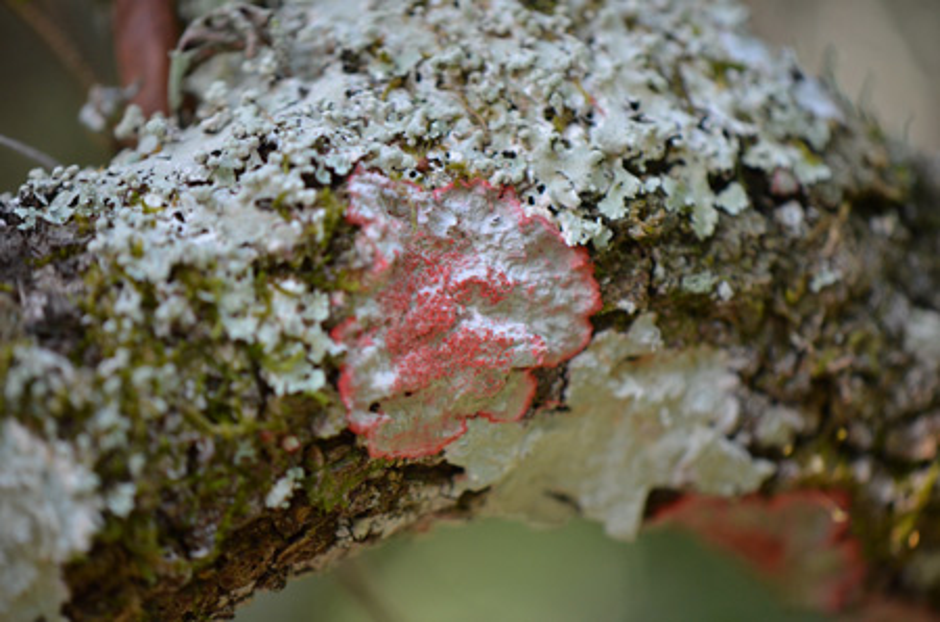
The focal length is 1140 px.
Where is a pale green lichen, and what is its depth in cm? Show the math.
Location: (617, 437)
Edges: (466, 483), (738, 403)
Span in pixels = √((738 − 466)² + (483 − 403)²) = 284 px
Physical span ≈ 4.2 cm
Depth = focal length × physical span / span in pixels = 1140 × 4.2 / 284 = 16.9 cm
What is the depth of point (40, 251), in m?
0.136
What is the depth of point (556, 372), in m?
0.155
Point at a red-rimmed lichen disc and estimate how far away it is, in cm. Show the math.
Location: (454, 312)
Edges: (385, 456), (510, 190)
Span in pixels = √((510 − 385)² + (456 − 190)²) = 294 px
Physical span ≈ 3.7 cm
Depth = focal length × physical span / span in pixels = 1140 × 3.7 / 294 = 14.3 cm
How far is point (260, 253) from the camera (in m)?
0.135
